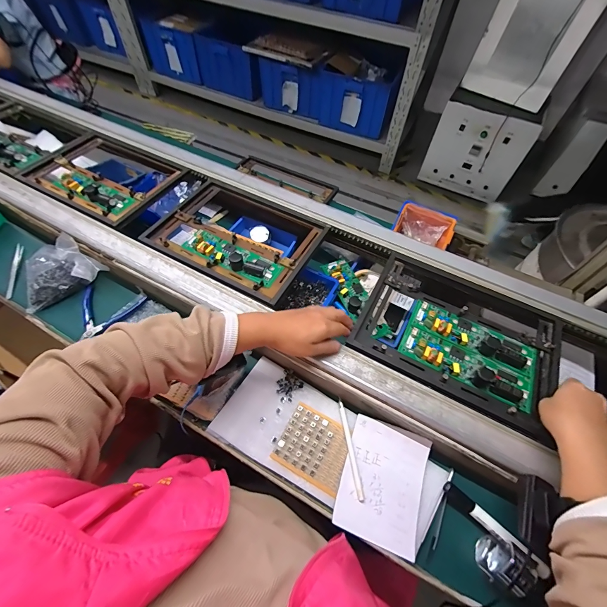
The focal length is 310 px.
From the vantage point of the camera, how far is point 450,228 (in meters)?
0.67

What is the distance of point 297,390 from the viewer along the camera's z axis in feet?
1.57

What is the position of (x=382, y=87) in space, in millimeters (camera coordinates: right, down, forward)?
(473, -1287, 1836)

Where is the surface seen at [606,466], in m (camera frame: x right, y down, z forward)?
(0.307, 0.165, 0.311)

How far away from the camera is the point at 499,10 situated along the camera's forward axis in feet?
5.59

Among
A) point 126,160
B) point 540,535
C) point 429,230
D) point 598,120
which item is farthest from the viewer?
point 598,120

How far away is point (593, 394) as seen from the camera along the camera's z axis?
37.0cm

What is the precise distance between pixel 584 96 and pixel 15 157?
2.84 meters

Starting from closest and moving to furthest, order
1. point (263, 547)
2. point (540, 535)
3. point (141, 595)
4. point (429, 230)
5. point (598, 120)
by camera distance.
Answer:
point (141, 595), point (263, 547), point (540, 535), point (429, 230), point (598, 120)

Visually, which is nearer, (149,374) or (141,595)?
(141,595)

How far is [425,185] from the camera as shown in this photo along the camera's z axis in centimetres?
214.2

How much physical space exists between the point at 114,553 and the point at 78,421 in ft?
0.35

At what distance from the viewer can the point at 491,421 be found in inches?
16.22

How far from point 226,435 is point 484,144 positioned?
2110mm

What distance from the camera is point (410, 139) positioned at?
7.796 feet

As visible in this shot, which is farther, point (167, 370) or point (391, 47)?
point (391, 47)

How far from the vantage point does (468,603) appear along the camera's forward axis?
0.35 metres

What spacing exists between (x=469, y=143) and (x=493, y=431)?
1.96m

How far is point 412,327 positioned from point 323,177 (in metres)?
2.00

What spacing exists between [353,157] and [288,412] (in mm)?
2188

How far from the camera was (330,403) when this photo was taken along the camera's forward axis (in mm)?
470

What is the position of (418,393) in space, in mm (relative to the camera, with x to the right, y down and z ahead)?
(160, 126, 428)

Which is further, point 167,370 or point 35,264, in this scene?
point 35,264
